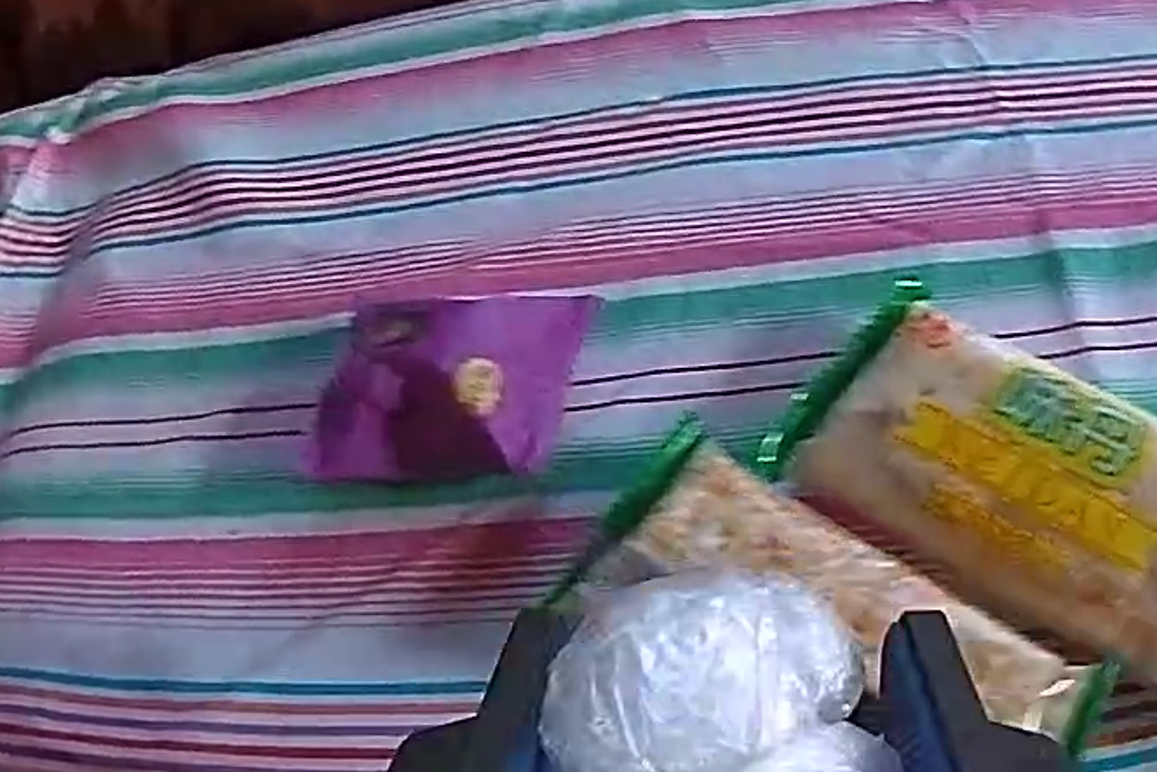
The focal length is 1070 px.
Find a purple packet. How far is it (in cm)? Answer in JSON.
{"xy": [446, 391], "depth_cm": 23.4}
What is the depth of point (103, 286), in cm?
30.9
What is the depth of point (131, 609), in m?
0.24
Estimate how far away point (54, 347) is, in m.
0.30
